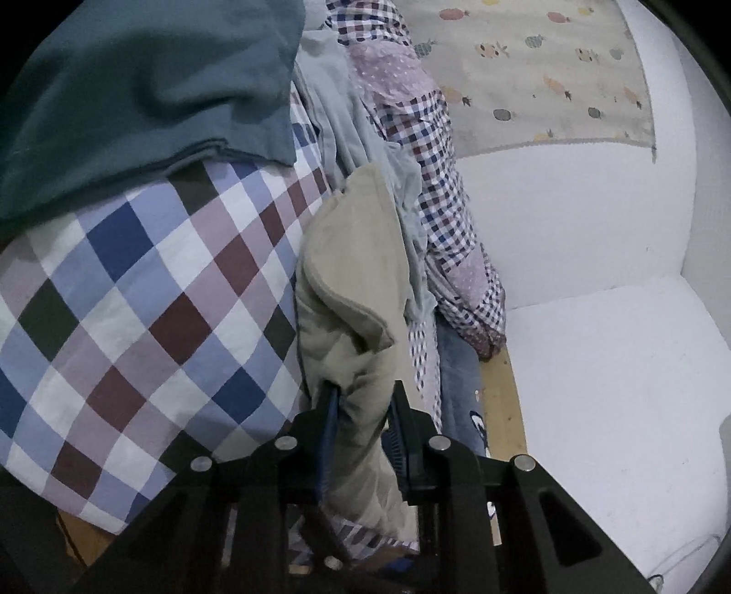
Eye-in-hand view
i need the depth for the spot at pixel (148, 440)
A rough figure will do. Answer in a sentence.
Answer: I'd estimate 10 centimetres.
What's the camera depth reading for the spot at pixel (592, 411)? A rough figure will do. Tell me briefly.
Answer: Depth: 105 centimetres.
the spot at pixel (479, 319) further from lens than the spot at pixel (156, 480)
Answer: Yes.
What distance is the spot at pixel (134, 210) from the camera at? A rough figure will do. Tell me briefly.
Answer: Somewhere near 8 centimetres.
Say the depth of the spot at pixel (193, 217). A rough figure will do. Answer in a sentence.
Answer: I'd estimate 11 centimetres.
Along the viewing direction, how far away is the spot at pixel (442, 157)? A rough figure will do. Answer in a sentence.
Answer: The spot at pixel (442, 157) sits about 82 centimetres away.
